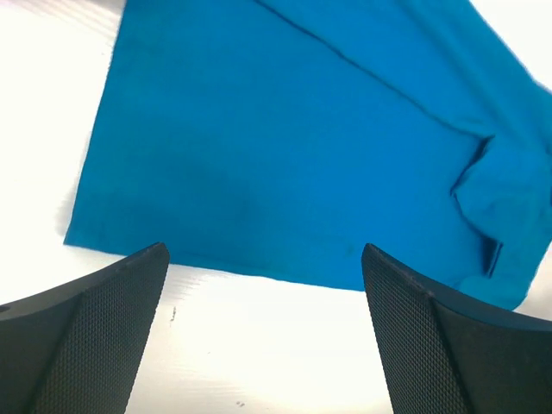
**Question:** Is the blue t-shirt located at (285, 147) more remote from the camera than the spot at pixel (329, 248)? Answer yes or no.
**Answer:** No

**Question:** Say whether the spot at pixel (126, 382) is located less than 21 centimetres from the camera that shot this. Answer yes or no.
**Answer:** Yes

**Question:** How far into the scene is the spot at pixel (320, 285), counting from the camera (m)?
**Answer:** 0.327 metres

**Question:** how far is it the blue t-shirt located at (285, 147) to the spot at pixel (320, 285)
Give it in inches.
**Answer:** 5.4 inches

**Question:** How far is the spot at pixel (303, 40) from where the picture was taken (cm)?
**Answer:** 26.8 centimetres

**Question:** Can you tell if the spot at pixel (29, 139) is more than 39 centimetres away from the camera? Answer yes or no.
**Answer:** No

